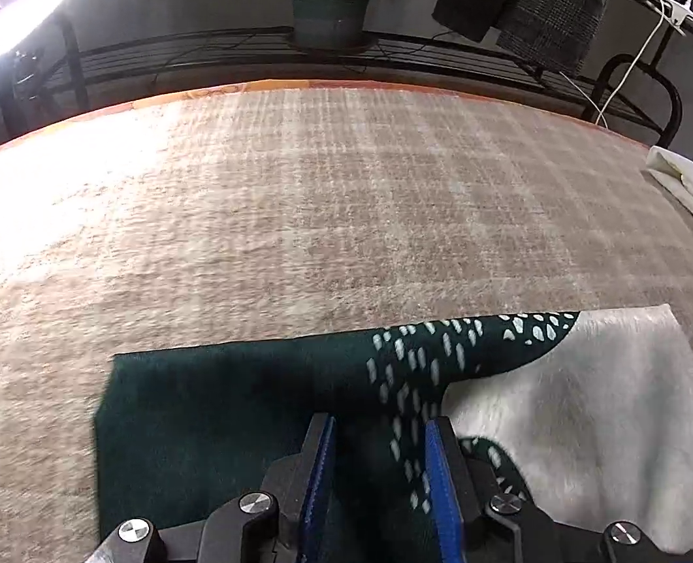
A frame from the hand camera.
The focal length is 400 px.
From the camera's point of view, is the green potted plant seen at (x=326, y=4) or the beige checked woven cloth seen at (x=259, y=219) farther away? The green potted plant.
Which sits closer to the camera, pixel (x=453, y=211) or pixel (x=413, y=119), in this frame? Pixel (x=453, y=211).
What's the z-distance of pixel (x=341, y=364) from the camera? 131 mm.
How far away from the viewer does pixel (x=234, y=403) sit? 127 mm.
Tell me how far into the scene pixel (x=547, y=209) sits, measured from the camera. 231 mm.
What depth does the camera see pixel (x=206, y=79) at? 640 mm.
